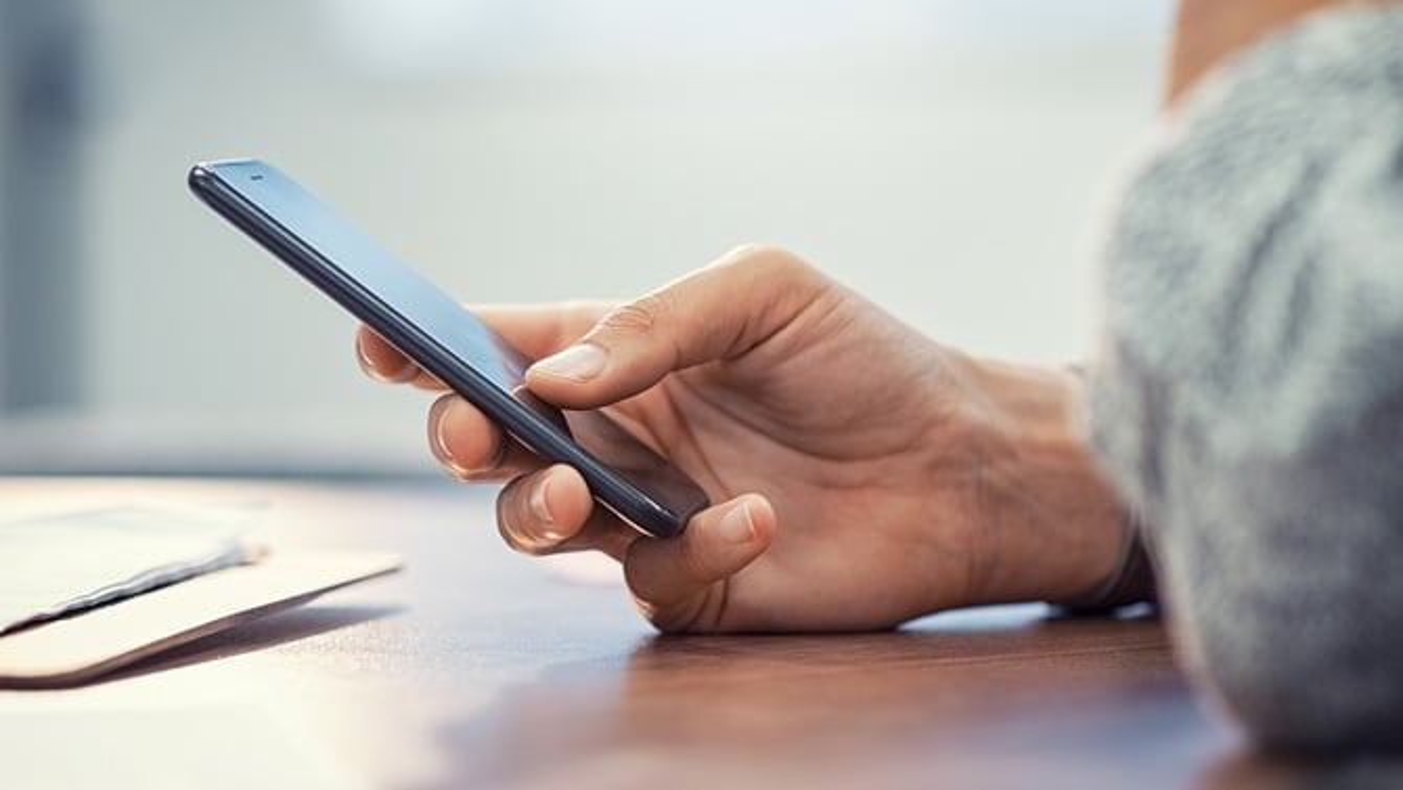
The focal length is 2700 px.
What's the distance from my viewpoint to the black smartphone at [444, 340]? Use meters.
approx. 0.612 m

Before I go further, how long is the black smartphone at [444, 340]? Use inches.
approx. 5.4 in

